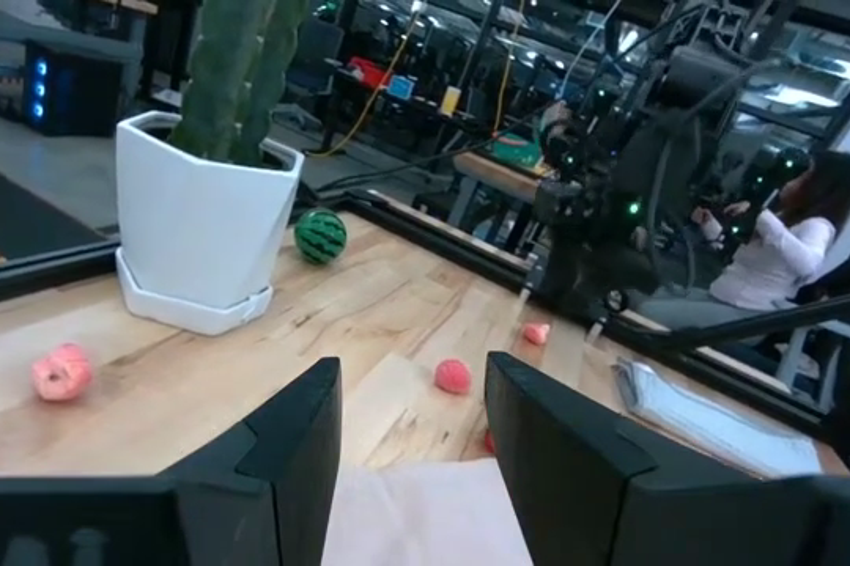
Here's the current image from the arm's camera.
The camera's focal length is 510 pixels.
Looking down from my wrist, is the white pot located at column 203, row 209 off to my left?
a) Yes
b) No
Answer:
a)
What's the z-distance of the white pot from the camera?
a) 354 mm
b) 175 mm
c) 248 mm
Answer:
a)
